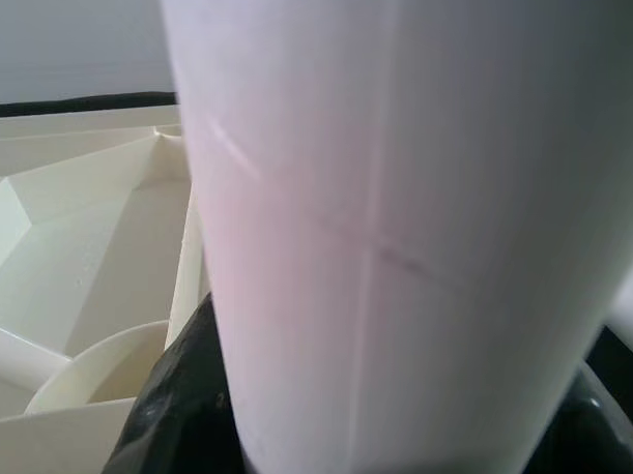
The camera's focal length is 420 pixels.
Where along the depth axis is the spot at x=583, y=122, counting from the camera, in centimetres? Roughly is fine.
Approx. 5 centimetres.
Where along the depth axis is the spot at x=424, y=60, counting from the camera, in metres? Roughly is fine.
Approx. 0.04 metres.
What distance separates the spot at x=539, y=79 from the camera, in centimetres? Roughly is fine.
Approx. 5 centimetres.
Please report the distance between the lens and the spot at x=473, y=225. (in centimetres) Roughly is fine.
Approx. 5 centimetres.
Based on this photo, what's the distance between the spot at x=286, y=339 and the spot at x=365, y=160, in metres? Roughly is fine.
Approx. 0.03 metres.
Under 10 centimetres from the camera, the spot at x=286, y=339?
Yes.
